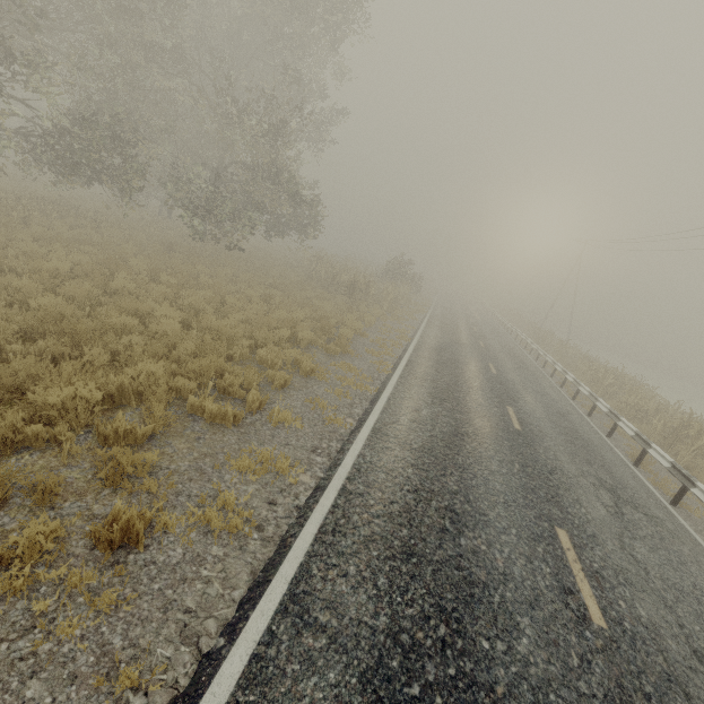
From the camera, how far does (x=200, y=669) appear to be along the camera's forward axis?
2.85 m

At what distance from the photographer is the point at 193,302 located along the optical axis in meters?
10.7

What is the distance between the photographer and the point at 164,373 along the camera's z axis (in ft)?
20.9

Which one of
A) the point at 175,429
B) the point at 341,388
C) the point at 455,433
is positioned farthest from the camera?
the point at 341,388

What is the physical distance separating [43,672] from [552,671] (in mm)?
4429

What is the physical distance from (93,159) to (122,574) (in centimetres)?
1666

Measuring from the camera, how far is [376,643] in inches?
131

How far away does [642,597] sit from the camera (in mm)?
5075

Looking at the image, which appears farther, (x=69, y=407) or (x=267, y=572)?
(x=69, y=407)

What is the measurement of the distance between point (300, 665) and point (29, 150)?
62.0 feet

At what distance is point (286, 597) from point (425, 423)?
213 inches

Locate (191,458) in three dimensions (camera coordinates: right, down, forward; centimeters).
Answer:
(-228, 151, 511)

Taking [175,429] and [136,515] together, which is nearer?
[136,515]

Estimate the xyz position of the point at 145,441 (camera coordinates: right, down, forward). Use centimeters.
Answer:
(-293, 127, 512)

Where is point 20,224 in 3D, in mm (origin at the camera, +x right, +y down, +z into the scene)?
(-12234, -4706, 13433)

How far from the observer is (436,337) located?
62.9 feet

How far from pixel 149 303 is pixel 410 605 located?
9.36 meters

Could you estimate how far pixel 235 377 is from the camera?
7.74 meters

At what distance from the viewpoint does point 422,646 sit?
3419 mm

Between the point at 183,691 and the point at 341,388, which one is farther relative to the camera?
the point at 341,388

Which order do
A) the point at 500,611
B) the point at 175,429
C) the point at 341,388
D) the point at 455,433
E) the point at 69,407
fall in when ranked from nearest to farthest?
the point at 500,611 < the point at 69,407 < the point at 175,429 < the point at 455,433 < the point at 341,388

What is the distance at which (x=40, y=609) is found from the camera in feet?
9.61
